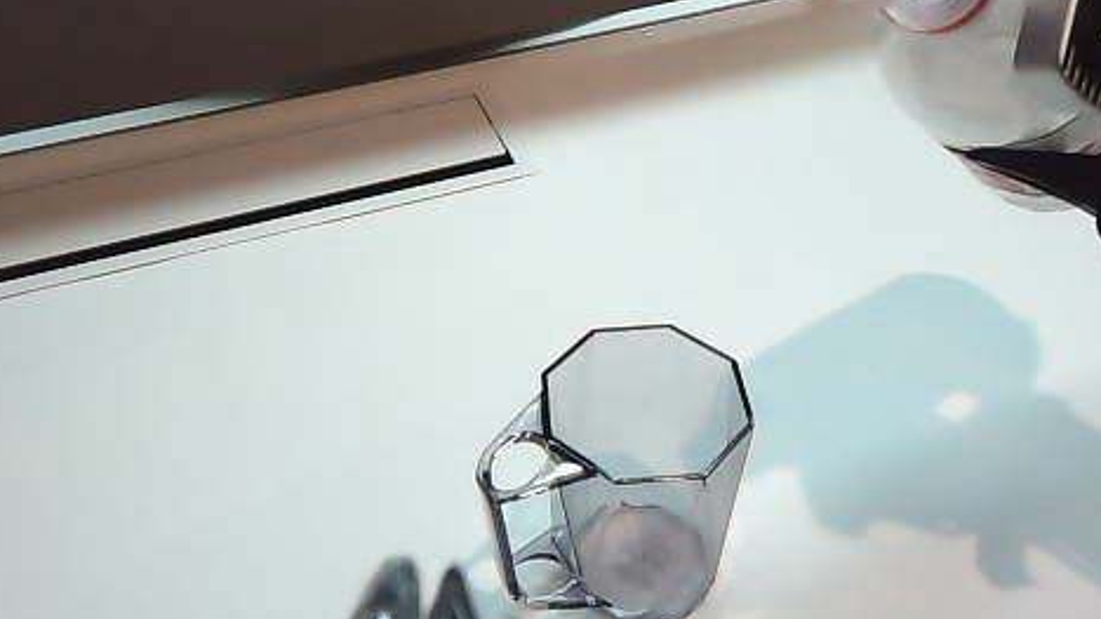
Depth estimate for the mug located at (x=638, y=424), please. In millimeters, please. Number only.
451
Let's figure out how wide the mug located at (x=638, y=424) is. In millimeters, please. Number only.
90
